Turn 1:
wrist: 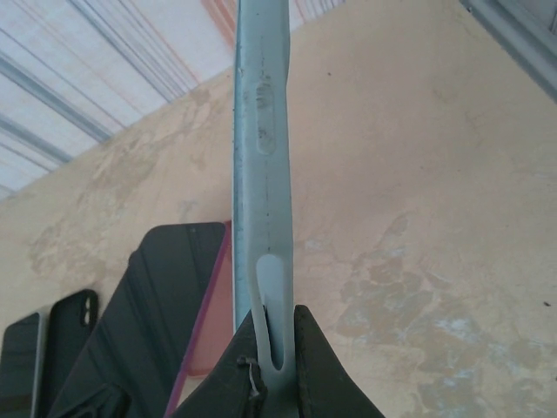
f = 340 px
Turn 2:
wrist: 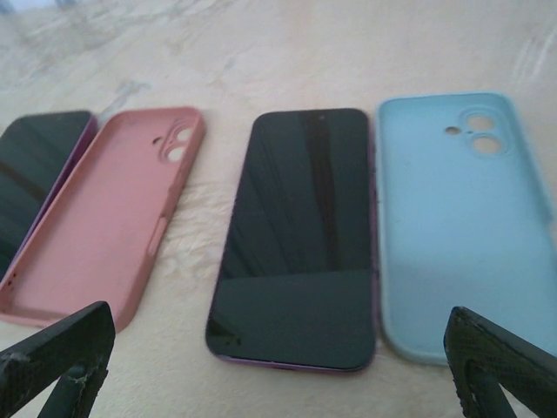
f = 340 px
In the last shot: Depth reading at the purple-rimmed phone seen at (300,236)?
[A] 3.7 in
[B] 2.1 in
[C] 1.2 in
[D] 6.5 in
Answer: [D] 6.5 in
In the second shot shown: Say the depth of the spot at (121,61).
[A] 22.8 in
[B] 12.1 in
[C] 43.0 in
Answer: [B] 12.1 in
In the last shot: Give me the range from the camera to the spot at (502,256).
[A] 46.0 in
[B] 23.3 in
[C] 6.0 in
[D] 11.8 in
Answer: [C] 6.0 in
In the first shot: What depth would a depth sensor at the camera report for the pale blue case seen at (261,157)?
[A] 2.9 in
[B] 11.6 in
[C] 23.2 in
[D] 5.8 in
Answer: [A] 2.9 in
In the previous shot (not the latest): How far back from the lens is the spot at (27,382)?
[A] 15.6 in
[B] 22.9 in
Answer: [A] 15.6 in
